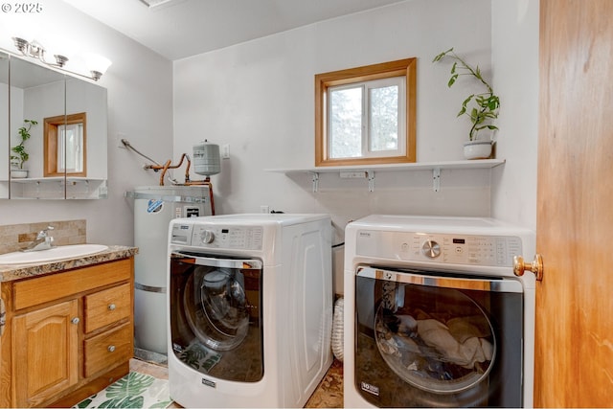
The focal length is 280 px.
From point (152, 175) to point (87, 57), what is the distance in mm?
960

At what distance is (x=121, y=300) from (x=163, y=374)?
580 millimetres

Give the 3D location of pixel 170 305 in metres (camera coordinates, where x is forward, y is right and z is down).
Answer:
(1.53, -0.73, 0.54)

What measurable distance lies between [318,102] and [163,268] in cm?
172

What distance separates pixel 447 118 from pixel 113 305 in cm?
242

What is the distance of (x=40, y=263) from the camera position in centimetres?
137

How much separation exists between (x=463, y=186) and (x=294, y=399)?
1597 mm

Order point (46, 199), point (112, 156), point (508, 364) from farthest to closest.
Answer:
point (112, 156)
point (46, 199)
point (508, 364)

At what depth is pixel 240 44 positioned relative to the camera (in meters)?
2.45

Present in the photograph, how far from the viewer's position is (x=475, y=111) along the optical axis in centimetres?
168

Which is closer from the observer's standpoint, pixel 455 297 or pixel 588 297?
pixel 588 297

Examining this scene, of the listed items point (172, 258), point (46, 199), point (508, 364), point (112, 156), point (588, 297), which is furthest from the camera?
point (112, 156)

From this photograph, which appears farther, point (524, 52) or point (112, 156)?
point (112, 156)

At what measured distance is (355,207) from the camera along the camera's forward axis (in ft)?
6.79

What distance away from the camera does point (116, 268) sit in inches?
69.4

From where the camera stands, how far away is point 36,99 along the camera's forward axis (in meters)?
1.74

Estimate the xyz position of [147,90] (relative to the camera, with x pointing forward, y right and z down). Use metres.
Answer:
(2.47, -1.40, -1.00)

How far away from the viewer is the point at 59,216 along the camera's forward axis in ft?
6.14

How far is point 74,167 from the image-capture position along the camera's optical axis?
1.92 meters

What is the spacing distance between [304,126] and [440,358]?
1737 mm

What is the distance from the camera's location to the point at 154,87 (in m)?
2.54

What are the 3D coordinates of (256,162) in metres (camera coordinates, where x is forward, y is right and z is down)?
(2.40, -0.43, -0.36)
